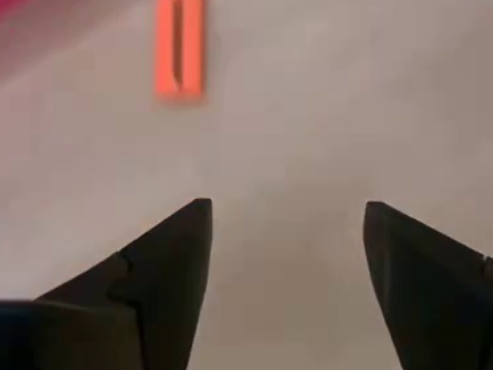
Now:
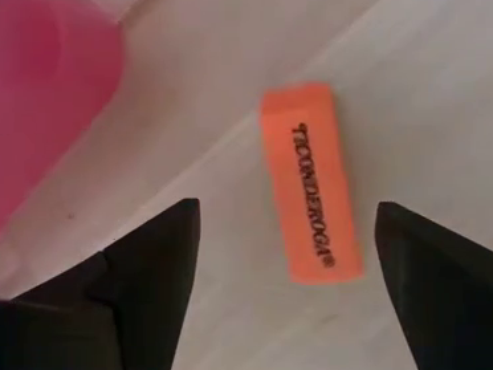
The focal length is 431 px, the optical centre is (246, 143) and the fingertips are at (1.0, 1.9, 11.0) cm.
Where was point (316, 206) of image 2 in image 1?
[178, 47]
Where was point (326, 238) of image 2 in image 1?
[181, 67]
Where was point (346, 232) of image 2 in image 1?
[195, 68]
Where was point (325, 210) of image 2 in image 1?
[184, 50]
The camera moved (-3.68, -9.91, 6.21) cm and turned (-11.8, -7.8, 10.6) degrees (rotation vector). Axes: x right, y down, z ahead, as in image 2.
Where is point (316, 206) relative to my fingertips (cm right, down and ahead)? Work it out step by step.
In image 1: (178, 47)
Lens distortion: small
Corrected for the turn = (178, 47) rotated by (11.8, 7.8, -10.6) degrees = (209, -40)
Disparity in y = -40 - 206 = -246 px
Pixels from centre = -40 - 143 = -183 px
Depth = (focal length * move down - pixels from centre * move ahead) / disparity = (431 * (-9.91) - (-183) * 6.21) / (-246) = (-4271.21 - (-1136.43)) / (-246) = -3134.78 / (-246) = 12.7 cm
Right of the camera = (x - centre x) * depth / focal length = (316 - 246) * 12.7 / 431 = 2.1 cm
Down from the camera = (y - centre y) * depth / focal length = (206 - 143) * 12.7 / 431 = 1.9 cm
Offset = (right, down, depth) - fingertips = (2.1, 1.9, 12.7) - (1.0, 1.9, 11.0) = (1.1, 0.0, 1.7) cm
Between the fingers? no
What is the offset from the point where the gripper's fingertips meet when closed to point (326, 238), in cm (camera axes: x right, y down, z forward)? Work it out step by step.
In image 1: (181, 67)
Lens distortion: small
Corrected for the turn = (181, 67) rotated by (11.8, 7.8, -10.6) degrees = (216, -19)
Disparity in y = -19 - 238 = -257 px
Pixels from centre = -19 - 143 = -162 px
Depth = (focal length * move down - pixels from centre * move ahead) / disparity = (431 * (-9.91) - (-162) * 6.21) / (-257) = (-4271.21 - (-1006.02)) / (-257) = -3265.19 / (-257) = 12.7 cm
Right of the camera = (x - centre x) * depth / focal length = (326 - 246) * 12.7 / 431 = 2.4 cm
Down from the camera = (y - centre y) * depth / focal length = (238 - 143) * 12.7 / 431 = 2.8 cm
Offset = (right, down, depth) - fingertips = (2.4, 2.8, 12.7) - (1.0, 1.9, 11.0) = (1.4, 0.9, 1.7) cm
Between the fingers? maybe
